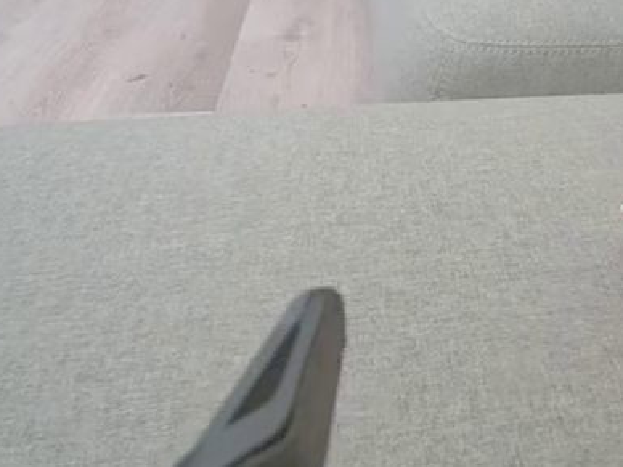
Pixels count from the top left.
<question>Now determine: the point at (195, 89) or the point at (267, 170), which is farther from the camera?</question>
<answer>point at (195, 89)</answer>
<question>how far apart the point at (195, 89) and the point at (267, 170)
In mm, please. Leave out the unit.</question>
<answer>1060</answer>
<question>If I'm looking through this camera, how far away is the point at (8, 352), in mm? Leave out the unit.</question>
<answer>280</answer>
<question>Length of the straight line joining the point at (289, 76) and the point at (8, 352), in mm? Leave out the unit.</question>
<answer>1182</answer>
<question>Is the point at (289, 76) or is the point at (423, 300) the farther one from the camera?</question>
<answer>point at (289, 76)</answer>
<question>Judge whether the point at (522, 220) lies more than 200 millimetres away from the camera.</question>
<answer>yes</answer>
